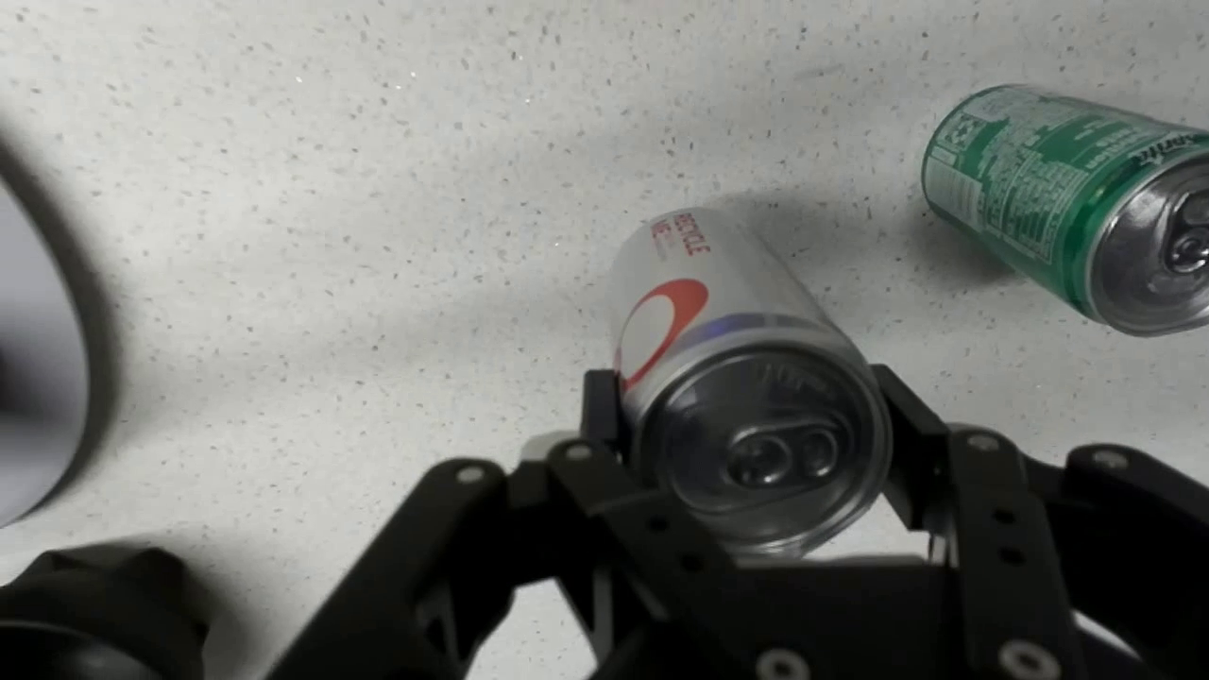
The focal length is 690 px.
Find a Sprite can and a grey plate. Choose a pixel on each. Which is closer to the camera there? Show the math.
Sprite can: at (1058, 202), depth ≈ 19.6 cm
Grey plate: at (39, 359), depth ≈ 28.4 cm
Comparison: 19.6 < 28.4
Closer to the camera: Sprite can
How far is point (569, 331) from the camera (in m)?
0.303
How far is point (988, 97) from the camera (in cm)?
25.0
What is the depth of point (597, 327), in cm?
30.3
